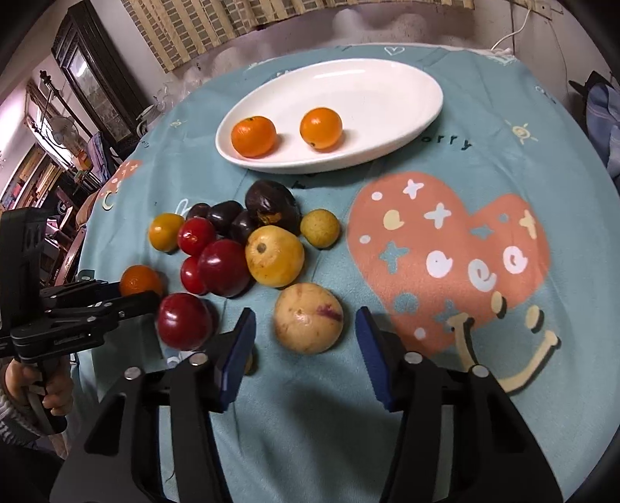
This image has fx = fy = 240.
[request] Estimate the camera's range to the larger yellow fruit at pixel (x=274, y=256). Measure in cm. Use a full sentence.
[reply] Along the camera's viewing axis, the larger yellow fruit at pixel (x=274, y=256) is 13.5 centimeters out.
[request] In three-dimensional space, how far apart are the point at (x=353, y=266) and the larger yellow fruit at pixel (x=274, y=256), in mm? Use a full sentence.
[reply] The actual distance between the point at (x=353, y=266) and the larger yellow fruit at pixel (x=274, y=256) is close to 50 millimeters.
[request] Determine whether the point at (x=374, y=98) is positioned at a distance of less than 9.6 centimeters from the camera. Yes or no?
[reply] no
